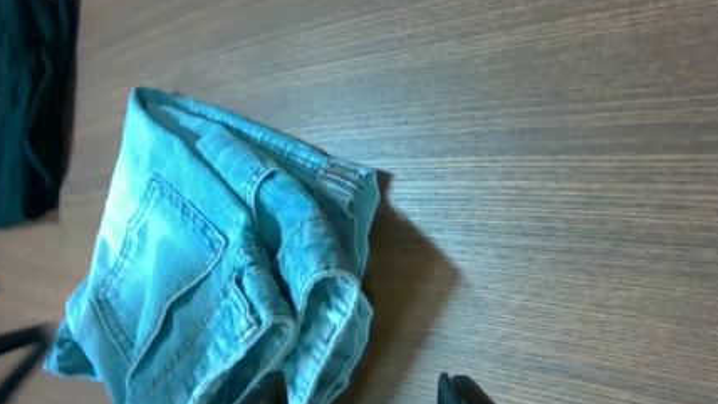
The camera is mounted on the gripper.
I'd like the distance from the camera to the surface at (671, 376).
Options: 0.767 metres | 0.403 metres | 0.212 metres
0.212 metres
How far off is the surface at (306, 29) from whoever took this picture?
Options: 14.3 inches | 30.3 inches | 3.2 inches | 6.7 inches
14.3 inches
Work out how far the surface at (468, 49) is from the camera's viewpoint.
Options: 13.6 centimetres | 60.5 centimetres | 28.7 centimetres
28.7 centimetres
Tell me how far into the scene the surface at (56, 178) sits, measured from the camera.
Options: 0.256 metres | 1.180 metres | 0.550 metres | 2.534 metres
0.550 metres
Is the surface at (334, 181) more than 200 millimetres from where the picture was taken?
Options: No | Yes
Yes
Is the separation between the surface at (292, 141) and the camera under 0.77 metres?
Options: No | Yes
Yes
